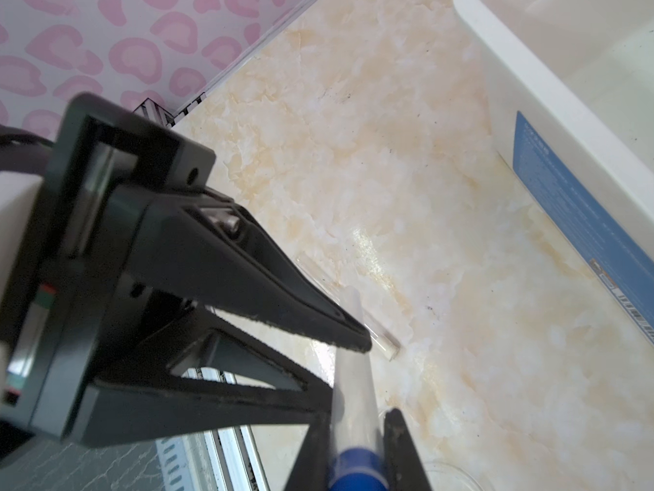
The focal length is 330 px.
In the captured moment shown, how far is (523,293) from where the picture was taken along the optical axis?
288mm

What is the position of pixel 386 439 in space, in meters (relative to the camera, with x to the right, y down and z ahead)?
(0.015, 0.044, 0.080)

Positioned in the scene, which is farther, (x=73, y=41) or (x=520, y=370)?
(x=73, y=41)

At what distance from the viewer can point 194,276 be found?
0.095m

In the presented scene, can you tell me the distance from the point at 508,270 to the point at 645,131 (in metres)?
0.165

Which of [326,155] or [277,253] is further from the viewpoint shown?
[326,155]

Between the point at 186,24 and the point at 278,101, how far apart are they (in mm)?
205

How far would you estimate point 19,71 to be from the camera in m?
0.490

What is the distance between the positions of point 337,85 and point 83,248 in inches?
15.59

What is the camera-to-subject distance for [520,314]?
0.936ft

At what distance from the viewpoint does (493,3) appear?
0.675ft

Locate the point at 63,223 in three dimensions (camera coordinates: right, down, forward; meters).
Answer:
(-0.070, -0.006, 0.095)

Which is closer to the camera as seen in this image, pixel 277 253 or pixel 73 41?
pixel 277 253

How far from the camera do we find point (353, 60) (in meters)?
0.427

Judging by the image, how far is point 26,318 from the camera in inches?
3.68

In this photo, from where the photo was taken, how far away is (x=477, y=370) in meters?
0.291

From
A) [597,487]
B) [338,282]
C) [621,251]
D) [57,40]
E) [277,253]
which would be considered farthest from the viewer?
[57,40]

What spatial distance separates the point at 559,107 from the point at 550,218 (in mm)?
175

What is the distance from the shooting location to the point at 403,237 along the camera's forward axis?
348mm

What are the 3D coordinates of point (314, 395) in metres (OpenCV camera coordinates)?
(-0.004, 0.052, 0.123)

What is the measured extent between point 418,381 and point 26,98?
25.72 inches

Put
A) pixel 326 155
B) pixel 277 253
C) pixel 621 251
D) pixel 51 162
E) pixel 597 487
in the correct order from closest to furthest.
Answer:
1. pixel 51 162
2. pixel 277 253
3. pixel 621 251
4. pixel 597 487
5. pixel 326 155

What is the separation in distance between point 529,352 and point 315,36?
0.453 meters
